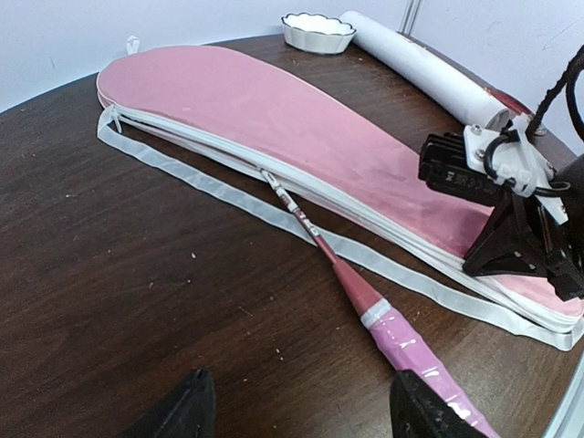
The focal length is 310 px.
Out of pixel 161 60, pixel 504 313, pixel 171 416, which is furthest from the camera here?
pixel 161 60

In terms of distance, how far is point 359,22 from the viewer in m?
0.498

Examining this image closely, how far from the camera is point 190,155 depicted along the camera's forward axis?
0.287 meters

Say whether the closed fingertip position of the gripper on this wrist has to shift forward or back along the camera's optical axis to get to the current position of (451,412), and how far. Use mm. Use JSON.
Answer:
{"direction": "back", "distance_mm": 30}

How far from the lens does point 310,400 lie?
171 millimetres

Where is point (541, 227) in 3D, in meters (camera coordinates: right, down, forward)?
(0.152, -0.001, 0.153)

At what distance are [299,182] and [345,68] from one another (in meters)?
0.306

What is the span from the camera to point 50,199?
232 mm

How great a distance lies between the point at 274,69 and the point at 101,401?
0.416 metres

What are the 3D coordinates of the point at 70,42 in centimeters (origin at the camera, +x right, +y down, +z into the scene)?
(-36.4, -29.5, 33.1)

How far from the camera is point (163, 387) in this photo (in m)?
0.162

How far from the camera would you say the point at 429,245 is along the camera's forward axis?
0.249 metres

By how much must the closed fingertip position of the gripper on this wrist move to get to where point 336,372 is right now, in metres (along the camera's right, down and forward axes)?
(0.023, 0.041, 0.091)

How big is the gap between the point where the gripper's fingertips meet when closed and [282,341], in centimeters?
10.3

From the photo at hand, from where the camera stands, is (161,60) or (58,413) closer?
(58,413)

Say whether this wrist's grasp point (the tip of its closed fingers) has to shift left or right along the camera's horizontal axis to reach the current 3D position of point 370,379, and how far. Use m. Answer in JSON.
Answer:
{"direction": "right", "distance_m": 0.045}

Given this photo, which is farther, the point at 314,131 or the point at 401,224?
the point at 314,131

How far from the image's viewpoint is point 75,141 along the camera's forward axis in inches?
11.16

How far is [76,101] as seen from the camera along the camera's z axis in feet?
1.096

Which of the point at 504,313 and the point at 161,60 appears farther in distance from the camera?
the point at 161,60

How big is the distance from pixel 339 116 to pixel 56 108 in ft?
1.318

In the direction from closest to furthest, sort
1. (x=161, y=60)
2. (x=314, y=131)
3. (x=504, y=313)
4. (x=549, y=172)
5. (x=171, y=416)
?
(x=171, y=416) → (x=549, y=172) → (x=504, y=313) → (x=314, y=131) → (x=161, y=60)

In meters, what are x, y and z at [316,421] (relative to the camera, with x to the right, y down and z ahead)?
(0.010, 0.118, 0.163)

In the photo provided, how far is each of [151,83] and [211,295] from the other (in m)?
0.293

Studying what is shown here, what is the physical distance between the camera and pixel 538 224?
15.9 centimetres

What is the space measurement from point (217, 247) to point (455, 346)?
0.650 feet
